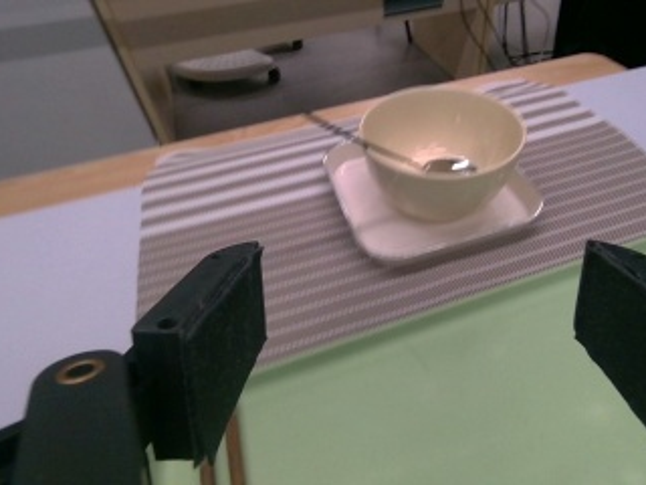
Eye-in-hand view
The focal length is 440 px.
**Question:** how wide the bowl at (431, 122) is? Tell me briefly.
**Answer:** The bowl at (431, 122) is approximately 0.113 metres in width.

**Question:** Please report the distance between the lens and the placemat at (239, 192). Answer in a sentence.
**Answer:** The range from the camera to the placemat at (239, 192) is 0.384 metres.

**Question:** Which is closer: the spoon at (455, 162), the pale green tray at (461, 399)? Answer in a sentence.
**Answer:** Comparing the spoon at (455, 162) with the pale green tray at (461, 399), the nearer to the camera is the pale green tray.

